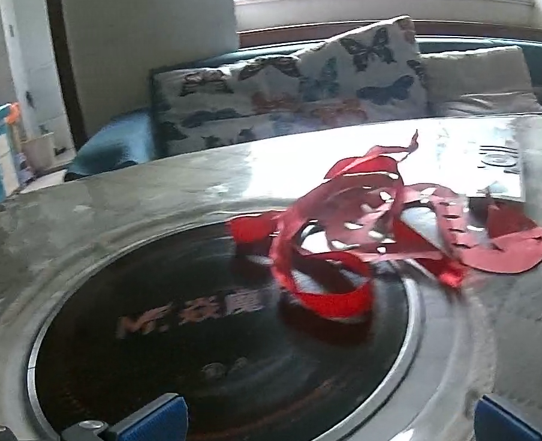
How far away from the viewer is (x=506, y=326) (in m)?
0.192

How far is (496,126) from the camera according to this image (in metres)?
0.519

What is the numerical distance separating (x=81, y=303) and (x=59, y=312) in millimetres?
18

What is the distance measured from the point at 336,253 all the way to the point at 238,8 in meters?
2.527

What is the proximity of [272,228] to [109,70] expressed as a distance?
186.9 cm

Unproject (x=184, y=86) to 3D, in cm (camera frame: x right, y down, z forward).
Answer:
(-35.0, -54.1, 172.0)

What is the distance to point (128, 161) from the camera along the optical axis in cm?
122.0

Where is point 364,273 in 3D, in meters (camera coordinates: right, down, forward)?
(0.052, 0.030, 0.248)

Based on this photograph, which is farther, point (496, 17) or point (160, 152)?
point (496, 17)

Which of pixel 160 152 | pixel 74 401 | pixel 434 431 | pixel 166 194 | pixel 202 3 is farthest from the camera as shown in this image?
pixel 202 3

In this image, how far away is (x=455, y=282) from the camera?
0.226 metres

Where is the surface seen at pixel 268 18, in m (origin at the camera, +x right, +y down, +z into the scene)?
(-0.043, -1.198, 2.462)

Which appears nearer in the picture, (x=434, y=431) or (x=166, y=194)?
(x=434, y=431)

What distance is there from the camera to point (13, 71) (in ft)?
11.580

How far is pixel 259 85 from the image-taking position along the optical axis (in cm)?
173.2

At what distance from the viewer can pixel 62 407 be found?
193mm

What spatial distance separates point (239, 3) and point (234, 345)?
2591mm

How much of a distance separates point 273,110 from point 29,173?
2.661 m

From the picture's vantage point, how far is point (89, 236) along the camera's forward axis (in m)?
0.369

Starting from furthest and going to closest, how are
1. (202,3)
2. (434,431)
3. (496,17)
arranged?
(496,17), (202,3), (434,431)

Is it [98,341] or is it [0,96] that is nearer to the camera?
[98,341]

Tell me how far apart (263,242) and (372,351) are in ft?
0.424

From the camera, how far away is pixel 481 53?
179.7cm
